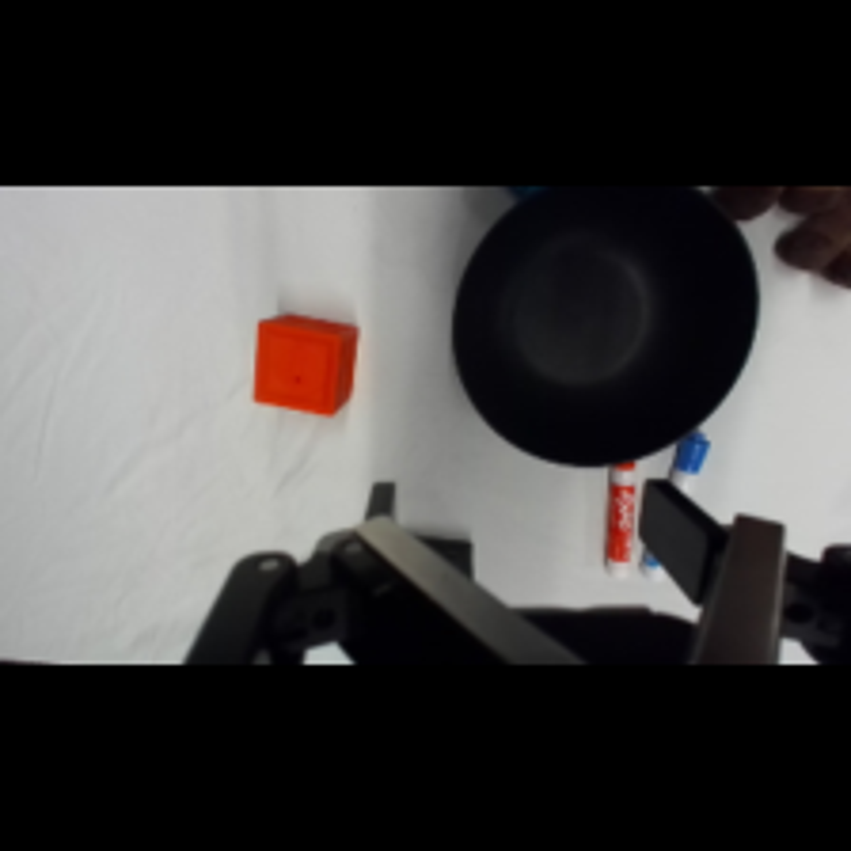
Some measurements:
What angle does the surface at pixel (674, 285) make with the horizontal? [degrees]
47
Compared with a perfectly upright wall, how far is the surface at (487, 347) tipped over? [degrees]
36
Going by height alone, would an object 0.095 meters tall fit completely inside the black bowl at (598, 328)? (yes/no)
No.
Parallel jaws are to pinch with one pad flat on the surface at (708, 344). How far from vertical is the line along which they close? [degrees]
63
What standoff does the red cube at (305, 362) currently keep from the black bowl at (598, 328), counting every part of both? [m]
0.073
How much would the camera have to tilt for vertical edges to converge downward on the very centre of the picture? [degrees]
17
